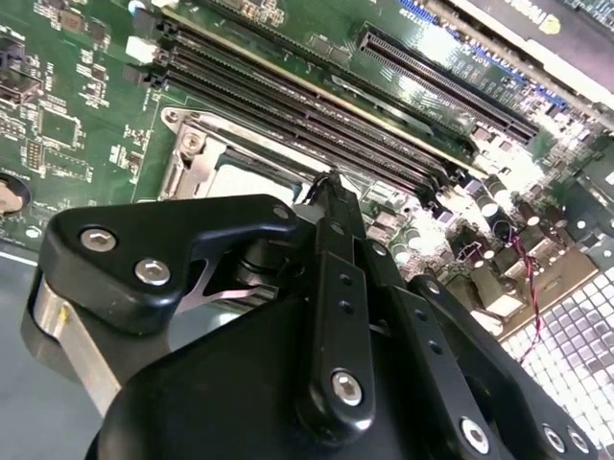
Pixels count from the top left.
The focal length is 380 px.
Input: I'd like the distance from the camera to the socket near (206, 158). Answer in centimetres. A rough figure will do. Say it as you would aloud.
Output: Eighteen centimetres
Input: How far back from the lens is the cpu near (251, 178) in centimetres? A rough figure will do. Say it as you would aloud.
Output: Eighteen centimetres
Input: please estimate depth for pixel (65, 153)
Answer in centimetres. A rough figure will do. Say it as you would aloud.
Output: Eighteen centimetres
